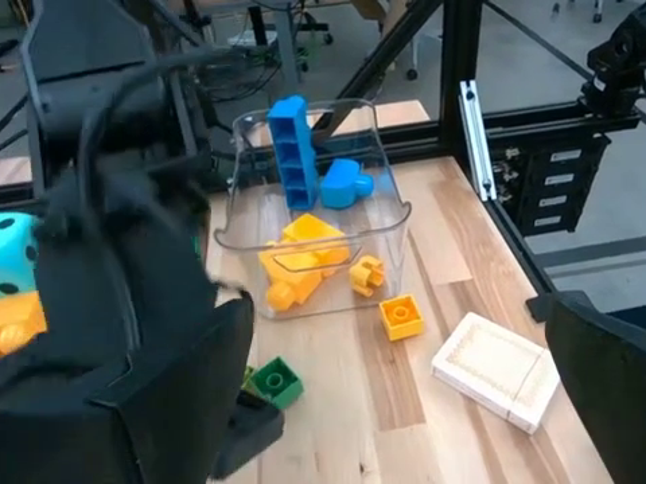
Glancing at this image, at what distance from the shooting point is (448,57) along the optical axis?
52.6cm

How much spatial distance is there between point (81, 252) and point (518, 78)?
3062 millimetres

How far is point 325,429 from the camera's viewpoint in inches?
13.67

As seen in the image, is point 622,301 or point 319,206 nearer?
point 319,206

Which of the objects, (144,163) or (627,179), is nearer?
(144,163)

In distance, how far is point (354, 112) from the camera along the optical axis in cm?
55.6

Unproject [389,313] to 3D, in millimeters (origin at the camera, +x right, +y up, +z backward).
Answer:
(64, -68, -408)

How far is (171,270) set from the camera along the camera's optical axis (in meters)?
0.176

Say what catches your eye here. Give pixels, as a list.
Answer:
- clear bin (389, 214)

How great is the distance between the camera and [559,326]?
0.097 metres

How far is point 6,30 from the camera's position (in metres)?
4.336

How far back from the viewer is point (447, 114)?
57.3 centimetres

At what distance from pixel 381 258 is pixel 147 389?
33.9 centimetres

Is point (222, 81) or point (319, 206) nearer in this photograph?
point (319, 206)

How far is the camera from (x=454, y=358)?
35.6 cm

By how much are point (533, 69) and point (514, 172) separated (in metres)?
2.623

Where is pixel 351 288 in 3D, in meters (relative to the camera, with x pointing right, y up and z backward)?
(0.029, -0.045, -0.424)

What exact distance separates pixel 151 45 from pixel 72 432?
230 mm
